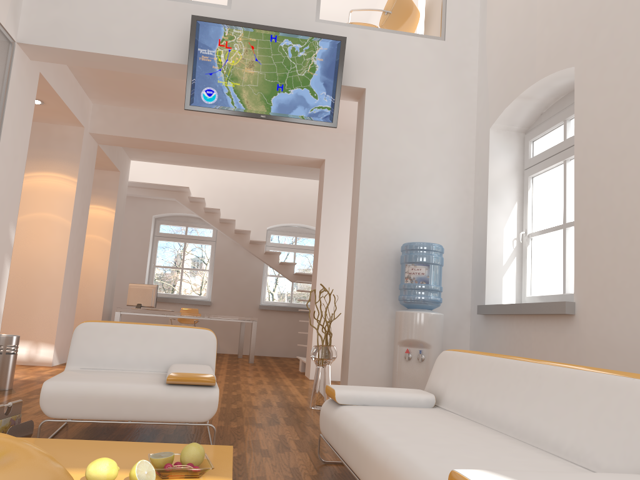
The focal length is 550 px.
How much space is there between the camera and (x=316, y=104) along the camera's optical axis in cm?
509

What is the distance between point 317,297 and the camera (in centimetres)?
743

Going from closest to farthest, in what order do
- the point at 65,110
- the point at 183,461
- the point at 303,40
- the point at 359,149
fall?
the point at 183,461
the point at 303,40
the point at 359,149
the point at 65,110

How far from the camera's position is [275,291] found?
13.4 m

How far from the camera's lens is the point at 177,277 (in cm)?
1308

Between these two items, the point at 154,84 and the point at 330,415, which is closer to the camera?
the point at 330,415

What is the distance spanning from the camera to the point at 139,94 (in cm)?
689

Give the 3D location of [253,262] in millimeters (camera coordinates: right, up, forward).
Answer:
(-1357, -452, 11301)

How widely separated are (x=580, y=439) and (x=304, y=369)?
6648 millimetres

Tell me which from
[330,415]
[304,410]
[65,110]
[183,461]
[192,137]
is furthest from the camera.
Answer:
[192,137]

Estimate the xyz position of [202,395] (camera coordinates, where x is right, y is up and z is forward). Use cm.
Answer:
(-65, -85, 304)

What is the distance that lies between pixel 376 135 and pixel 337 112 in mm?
446

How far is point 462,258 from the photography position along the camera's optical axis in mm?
5215

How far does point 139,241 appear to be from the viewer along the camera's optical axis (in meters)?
11.0

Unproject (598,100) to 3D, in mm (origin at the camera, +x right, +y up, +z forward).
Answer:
(1771, 888, 3524)

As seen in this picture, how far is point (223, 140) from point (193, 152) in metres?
0.59

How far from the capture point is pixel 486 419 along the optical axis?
237 centimetres

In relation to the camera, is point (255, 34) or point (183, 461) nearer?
point (183, 461)

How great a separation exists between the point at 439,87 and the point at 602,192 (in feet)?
7.90

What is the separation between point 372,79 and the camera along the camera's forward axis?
5.32m

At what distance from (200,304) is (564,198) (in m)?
8.00

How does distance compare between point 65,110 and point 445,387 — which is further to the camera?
point 65,110

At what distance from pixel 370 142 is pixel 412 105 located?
22.3 inches
